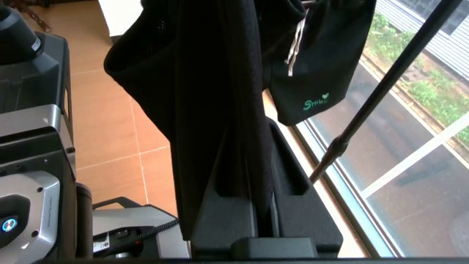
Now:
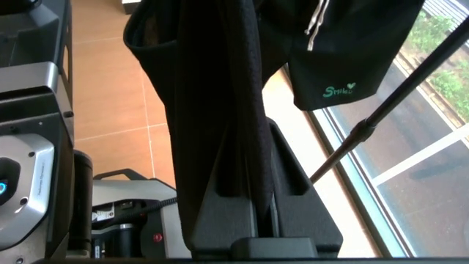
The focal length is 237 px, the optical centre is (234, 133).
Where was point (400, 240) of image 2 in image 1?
[391, 246]
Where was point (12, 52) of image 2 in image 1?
[17, 97]
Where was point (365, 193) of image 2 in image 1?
[353, 203]
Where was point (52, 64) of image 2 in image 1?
[55, 106]
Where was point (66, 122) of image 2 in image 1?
[68, 158]
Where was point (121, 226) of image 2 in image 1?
[117, 256]
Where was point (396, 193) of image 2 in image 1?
[382, 202]
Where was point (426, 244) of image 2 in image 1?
[414, 248]
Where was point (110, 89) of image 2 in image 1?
[100, 119]
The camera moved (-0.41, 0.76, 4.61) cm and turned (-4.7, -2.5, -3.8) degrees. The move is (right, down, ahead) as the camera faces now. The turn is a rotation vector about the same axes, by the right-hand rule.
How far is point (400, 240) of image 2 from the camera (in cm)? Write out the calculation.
In image 1: (391, 246)
Lens distortion: small
With the camera's turn undone = (391, 246) rotated by (4.7, 2.5, 3.8) degrees = (393, 236)
Disparity in x = 393 − 400 = -7 px, too small to triangulate
Depth ≈ 110.1 cm
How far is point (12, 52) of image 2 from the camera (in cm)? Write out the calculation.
In image 1: (17, 97)
Lens distortion: too large to triangulate
Depth ≈ 35.8 cm
